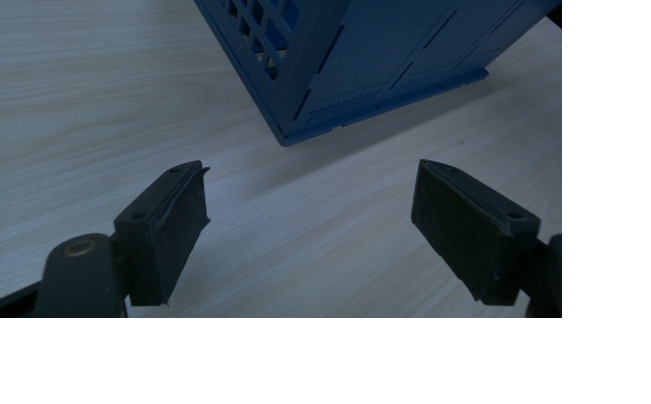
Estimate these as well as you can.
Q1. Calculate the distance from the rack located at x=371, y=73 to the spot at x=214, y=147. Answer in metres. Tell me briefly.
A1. Around 0.098 m.

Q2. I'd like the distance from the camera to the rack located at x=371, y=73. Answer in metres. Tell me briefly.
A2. It's 0.160 m away.

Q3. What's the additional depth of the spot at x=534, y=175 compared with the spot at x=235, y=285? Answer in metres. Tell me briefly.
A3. About 0.105 m.

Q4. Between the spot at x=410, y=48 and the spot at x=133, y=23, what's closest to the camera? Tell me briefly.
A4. Going with the spot at x=410, y=48.

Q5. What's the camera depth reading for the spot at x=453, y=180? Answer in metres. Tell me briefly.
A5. That's 0.079 m.

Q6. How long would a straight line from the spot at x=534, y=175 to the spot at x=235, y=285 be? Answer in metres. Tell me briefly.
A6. Around 0.259 m.

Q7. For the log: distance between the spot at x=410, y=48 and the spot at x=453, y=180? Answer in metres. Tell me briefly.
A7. Somewhere around 0.106 m.

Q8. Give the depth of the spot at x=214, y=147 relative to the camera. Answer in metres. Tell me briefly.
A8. Depth: 0.164 m.

